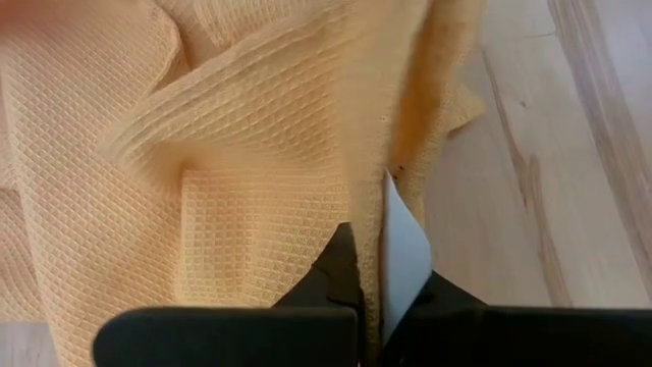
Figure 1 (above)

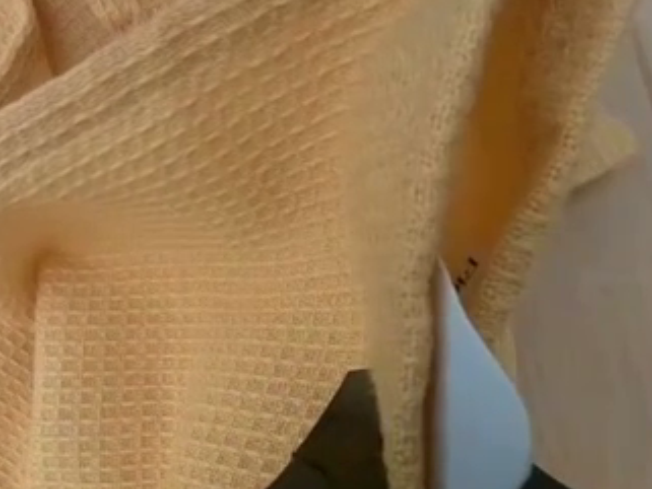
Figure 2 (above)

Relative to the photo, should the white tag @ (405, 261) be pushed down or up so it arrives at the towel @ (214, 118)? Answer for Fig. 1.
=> up
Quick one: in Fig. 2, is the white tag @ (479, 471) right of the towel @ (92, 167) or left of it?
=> right
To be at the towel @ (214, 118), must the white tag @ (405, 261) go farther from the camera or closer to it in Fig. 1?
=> farther
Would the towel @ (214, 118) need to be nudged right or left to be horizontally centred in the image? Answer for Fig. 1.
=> right
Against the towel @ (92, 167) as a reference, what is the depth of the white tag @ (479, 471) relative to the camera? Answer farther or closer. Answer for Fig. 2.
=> closer
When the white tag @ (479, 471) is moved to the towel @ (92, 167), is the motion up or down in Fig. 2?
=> up
